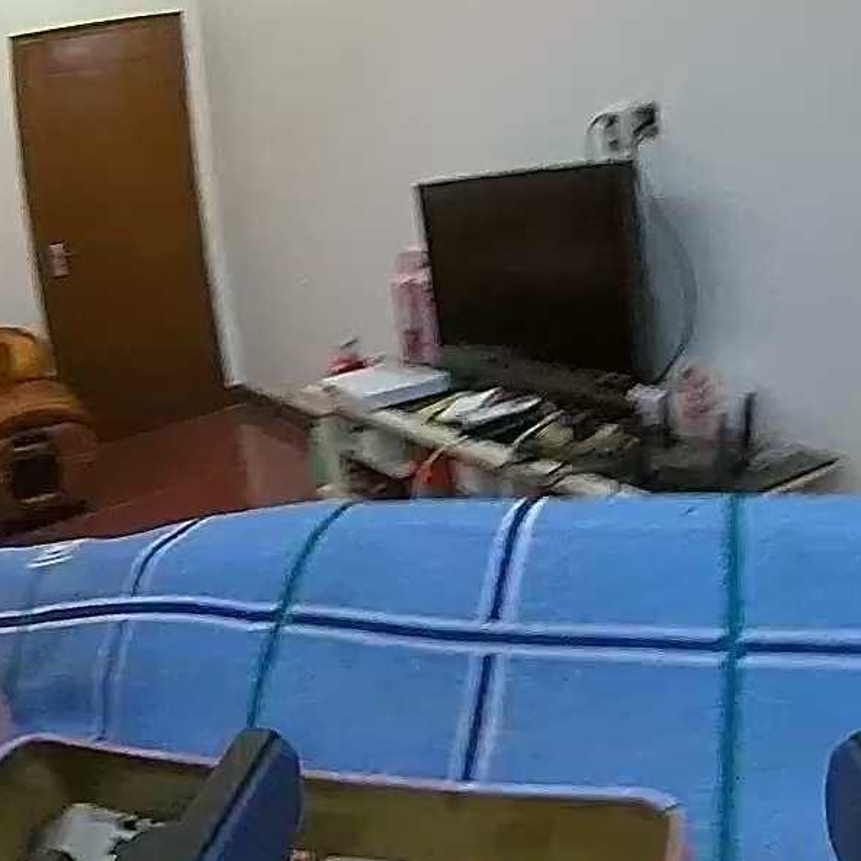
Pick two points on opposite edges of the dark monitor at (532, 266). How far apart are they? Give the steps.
Actual size ≈ 41.4 cm
Opposite edges: (526, 170), (539, 358)
Apparent size = √((539 − 526)² + (358 − 170)²) = 188 px
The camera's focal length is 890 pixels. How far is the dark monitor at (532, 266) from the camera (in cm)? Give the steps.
Distance from the camera = focal length × actual size / apparent size = 890 × 41.4 / 188 = 196.0 cm
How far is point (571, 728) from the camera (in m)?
0.27
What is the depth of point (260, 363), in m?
3.96
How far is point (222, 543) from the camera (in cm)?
34.1
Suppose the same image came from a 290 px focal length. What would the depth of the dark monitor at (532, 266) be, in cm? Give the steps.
Distance from the camera = focal length × actual size / apparent size = 290 × 41.4 / 188 = 63.9 cm
